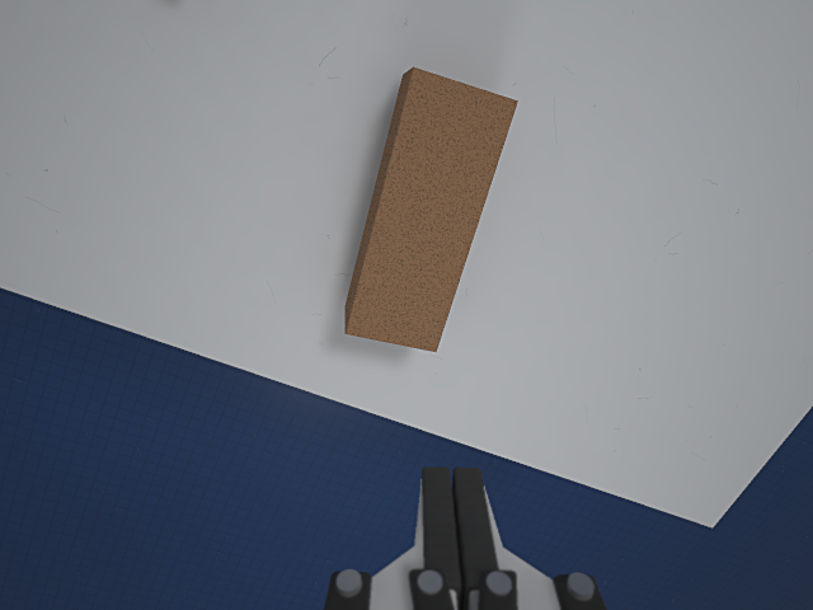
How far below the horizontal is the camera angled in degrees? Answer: 68
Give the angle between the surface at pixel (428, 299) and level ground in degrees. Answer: 0
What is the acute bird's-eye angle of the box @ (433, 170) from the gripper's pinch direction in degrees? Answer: 75
